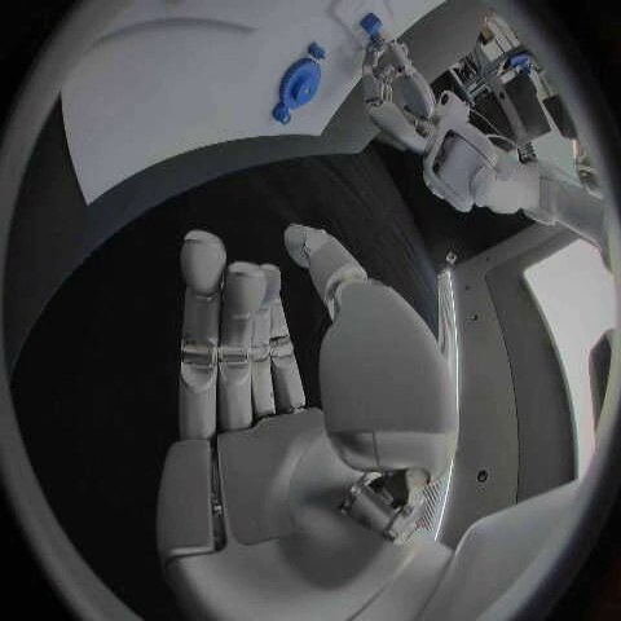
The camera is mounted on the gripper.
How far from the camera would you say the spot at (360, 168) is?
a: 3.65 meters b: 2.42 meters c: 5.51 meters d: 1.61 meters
d
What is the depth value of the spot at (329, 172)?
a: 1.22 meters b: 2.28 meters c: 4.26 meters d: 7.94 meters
a
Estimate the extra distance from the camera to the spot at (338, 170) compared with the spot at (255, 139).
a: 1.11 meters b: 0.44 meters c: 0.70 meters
a
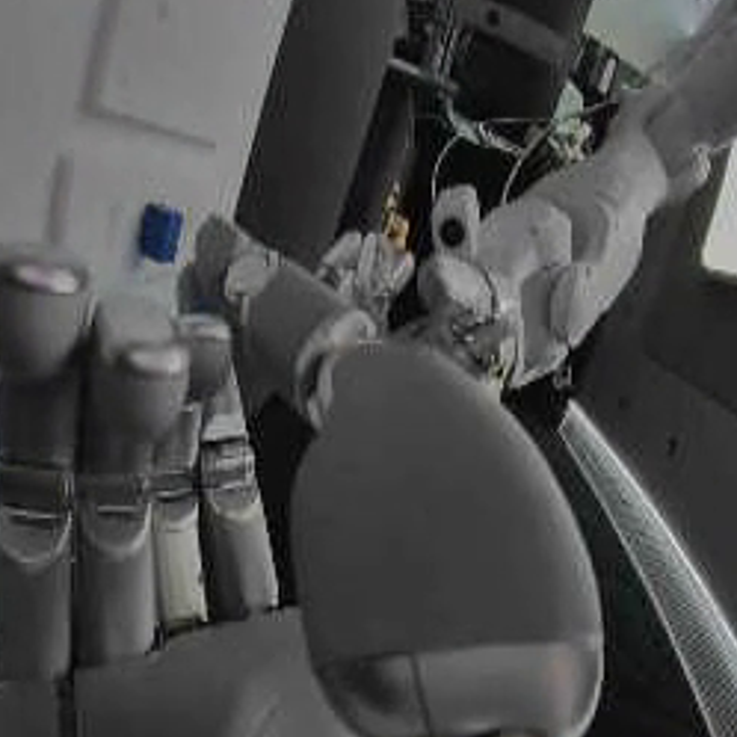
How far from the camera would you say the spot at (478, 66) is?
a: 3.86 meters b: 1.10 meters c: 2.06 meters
b
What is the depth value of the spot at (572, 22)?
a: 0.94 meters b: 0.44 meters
a
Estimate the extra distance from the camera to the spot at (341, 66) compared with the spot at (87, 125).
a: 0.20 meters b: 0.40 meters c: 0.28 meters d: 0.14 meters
c
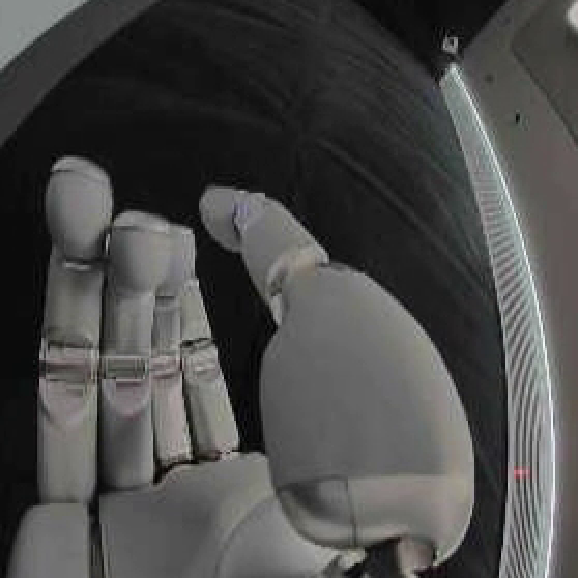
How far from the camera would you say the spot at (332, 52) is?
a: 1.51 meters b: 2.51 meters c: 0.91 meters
a
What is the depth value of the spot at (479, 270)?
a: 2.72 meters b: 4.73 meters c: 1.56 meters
c
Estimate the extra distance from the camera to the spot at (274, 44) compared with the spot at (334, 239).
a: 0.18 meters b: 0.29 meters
b
